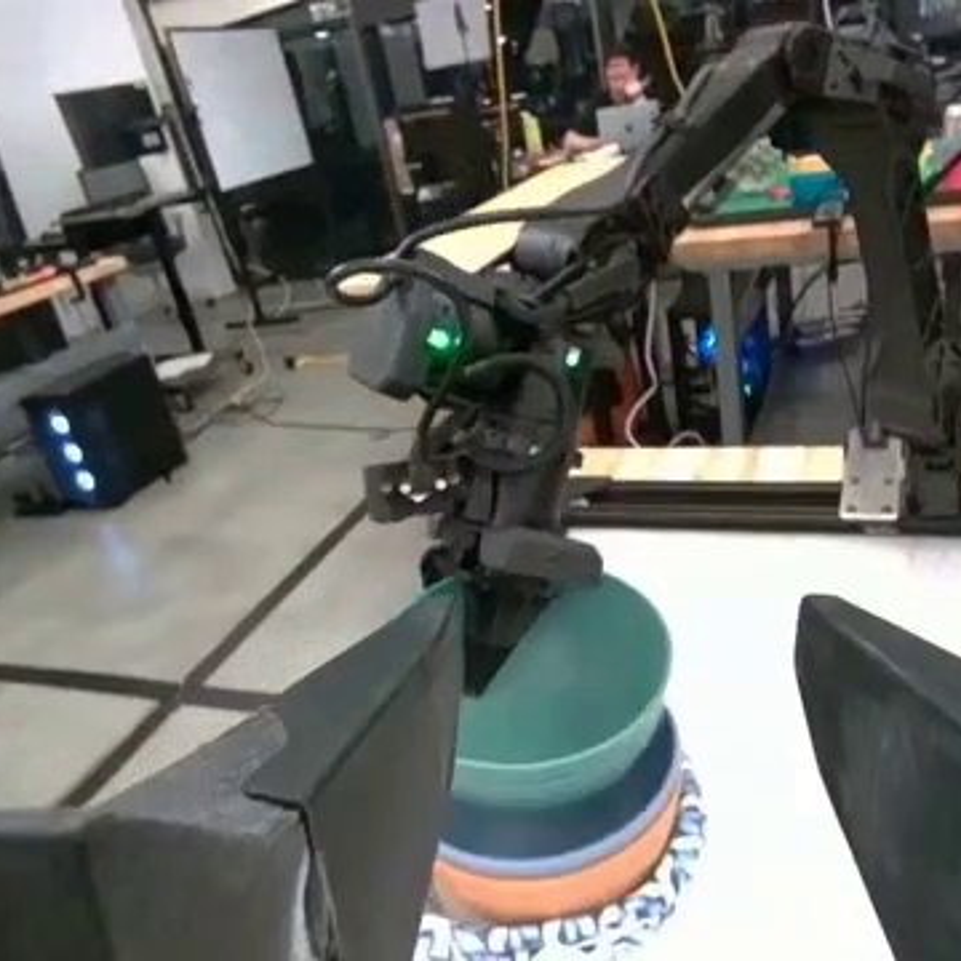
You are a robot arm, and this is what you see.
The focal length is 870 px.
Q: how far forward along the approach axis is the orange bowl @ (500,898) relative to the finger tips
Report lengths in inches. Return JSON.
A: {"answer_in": 9.5}
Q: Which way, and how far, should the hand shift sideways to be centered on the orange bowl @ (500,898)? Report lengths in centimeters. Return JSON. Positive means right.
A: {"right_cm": -3.5}
